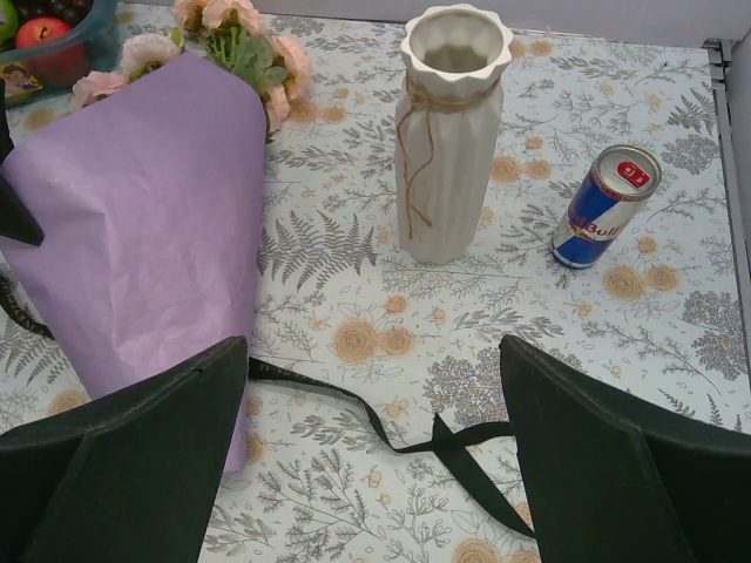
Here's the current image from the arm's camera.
What's the physical length of the can? No need to be exact.
13 cm

Is the can's width under 9.9 cm?
yes

Need the closer of the vase and the peach bloom at 95,87 to the camera.
the vase

Give the depth of the can relative to the camera. No need to be exact.
36 cm

Taking depth into account, what's the distance between the vase at 454,46 and the paper at 142,187? No need to be exact.
27 cm

distance from camera to the paper? No need to be exact.
38 cm

